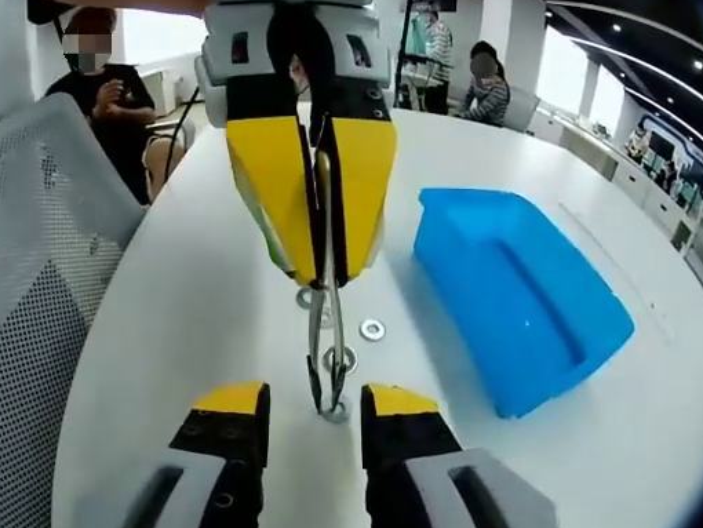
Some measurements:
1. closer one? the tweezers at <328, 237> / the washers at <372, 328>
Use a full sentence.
Of the tweezers at <328, 237> and the washers at <372, 328>, nearest the camera position is the tweezers.
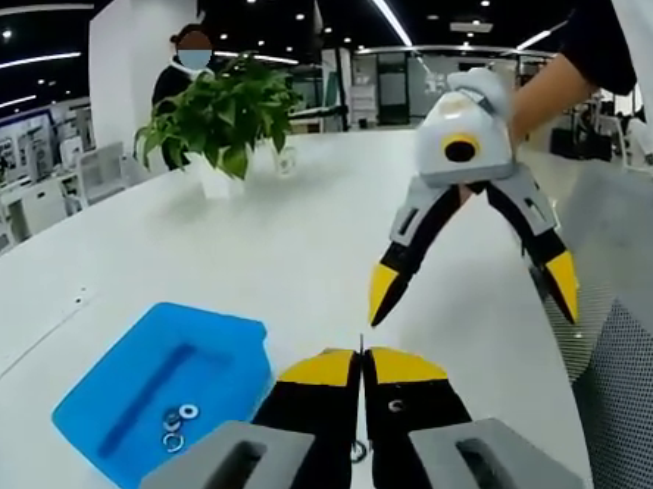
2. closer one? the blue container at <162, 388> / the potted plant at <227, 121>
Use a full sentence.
Of the blue container at <162, 388> and the potted plant at <227, 121>, nearest the camera position is the blue container.
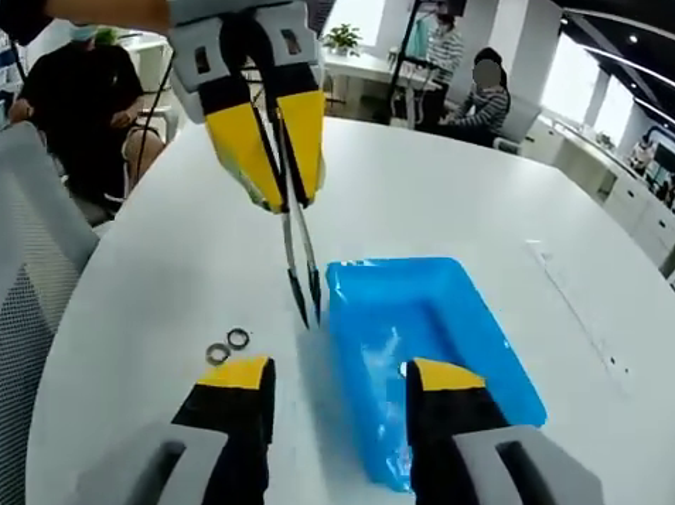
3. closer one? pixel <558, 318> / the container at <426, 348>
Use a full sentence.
Of pixel <558, 318> and the container at <426, 348>, nearest the camera position is the container at <426, 348>.
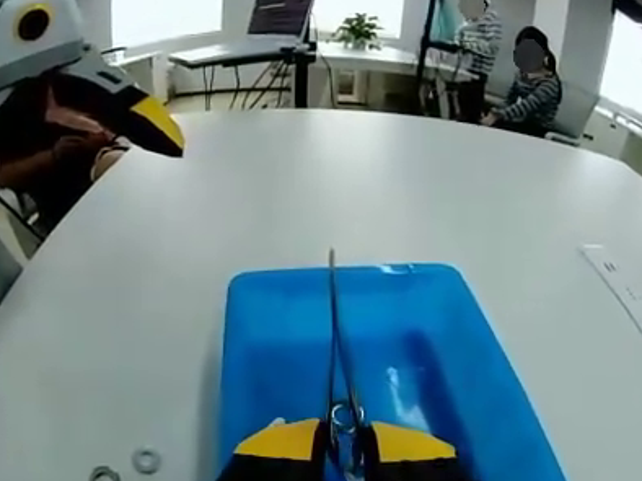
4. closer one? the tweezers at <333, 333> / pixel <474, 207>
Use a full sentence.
Of the tweezers at <333, 333> and pixel <474, 207>, nearest the camera position is the tweezers at <333, 333>.
